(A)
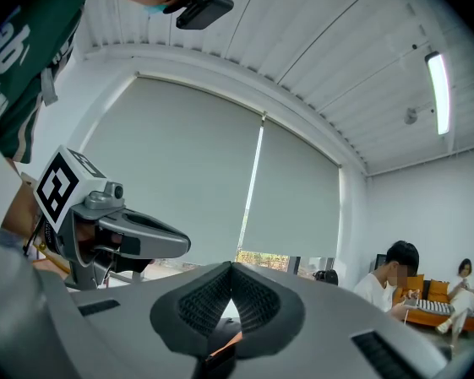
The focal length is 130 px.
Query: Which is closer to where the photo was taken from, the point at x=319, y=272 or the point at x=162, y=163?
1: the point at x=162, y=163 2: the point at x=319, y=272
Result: 1
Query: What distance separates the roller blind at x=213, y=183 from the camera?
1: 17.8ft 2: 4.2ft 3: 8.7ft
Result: 2
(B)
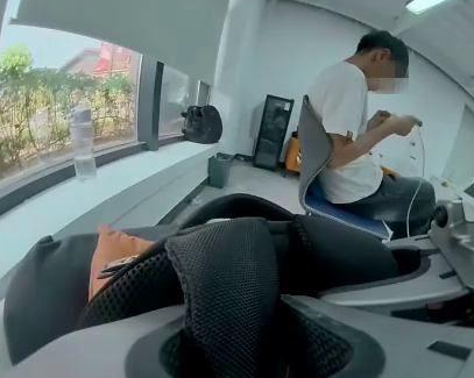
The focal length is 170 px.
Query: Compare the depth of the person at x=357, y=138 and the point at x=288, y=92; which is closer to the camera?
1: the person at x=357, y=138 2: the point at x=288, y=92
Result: 1
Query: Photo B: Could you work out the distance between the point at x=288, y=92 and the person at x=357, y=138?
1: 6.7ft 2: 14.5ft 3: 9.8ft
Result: 3
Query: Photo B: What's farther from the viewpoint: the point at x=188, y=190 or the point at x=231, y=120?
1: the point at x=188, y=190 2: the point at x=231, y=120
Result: 2
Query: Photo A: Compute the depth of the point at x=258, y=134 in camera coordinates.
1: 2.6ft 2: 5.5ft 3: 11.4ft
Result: 2
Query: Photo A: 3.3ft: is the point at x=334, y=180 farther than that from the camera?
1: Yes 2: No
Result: 1
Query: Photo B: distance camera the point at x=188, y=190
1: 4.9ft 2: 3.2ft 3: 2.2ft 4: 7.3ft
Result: 1
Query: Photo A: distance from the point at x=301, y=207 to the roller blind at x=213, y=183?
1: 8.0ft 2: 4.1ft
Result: 2
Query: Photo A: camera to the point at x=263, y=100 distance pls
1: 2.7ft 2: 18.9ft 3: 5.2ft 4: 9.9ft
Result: 3
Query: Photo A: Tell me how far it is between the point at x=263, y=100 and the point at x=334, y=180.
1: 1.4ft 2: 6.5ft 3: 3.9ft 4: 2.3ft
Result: 2
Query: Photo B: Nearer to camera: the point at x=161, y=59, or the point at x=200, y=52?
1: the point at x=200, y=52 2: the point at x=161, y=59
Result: 2
